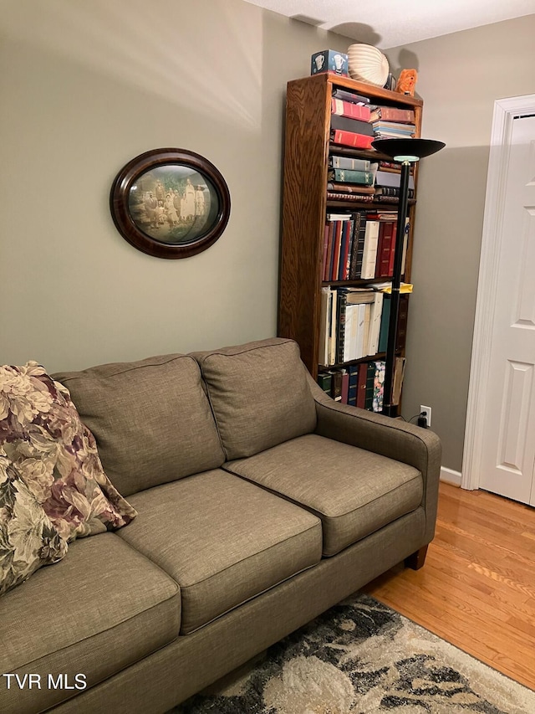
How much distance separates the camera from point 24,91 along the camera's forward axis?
2.09m

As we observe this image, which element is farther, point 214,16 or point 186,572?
point 214,16

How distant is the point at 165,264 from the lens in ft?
8.58

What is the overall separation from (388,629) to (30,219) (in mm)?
1961

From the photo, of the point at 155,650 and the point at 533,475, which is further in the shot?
the point at 533,475

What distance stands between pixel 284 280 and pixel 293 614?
5.41 feet

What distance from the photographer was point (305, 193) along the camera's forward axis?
9.39 feet

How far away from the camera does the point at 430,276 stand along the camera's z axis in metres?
3.31

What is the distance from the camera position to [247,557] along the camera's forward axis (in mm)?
1746

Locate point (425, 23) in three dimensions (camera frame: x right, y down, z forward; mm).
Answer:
(771, -1620, 2900)

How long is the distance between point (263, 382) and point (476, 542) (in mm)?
1250

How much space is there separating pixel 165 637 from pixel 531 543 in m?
1.91

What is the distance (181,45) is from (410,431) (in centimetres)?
187

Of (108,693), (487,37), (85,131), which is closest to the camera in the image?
(108,693)

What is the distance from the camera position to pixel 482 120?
298 centimetres

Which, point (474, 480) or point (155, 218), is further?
point (474, 480)

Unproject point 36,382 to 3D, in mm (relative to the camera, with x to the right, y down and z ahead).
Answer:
(-717, 78, 1849)

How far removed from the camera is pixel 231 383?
2.42 m

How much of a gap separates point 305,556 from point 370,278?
1677 millimetres

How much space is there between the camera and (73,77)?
2.21 meters

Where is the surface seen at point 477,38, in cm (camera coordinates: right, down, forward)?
(104, -157, 294)

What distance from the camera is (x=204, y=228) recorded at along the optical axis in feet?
8.85

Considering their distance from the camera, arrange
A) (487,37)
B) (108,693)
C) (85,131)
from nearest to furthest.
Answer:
1. (108,693)
2. (85,131)
3. (487,37)
